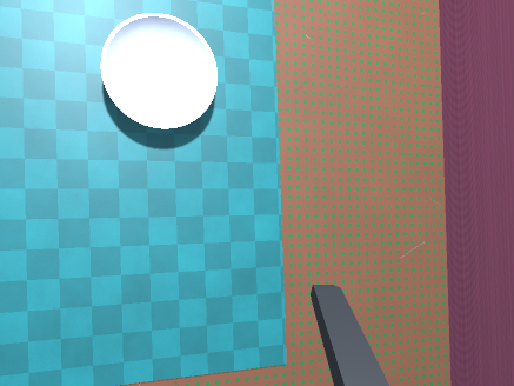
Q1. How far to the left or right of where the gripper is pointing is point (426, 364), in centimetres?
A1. right: 23.7

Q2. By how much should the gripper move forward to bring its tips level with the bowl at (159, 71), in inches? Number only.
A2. 10.4

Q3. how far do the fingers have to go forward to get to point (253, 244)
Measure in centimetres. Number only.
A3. 19.7

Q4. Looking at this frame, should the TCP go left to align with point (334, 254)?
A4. No.

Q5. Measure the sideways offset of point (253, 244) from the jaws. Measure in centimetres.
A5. right: 5.9

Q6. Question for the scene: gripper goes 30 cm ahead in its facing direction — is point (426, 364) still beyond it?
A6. No.

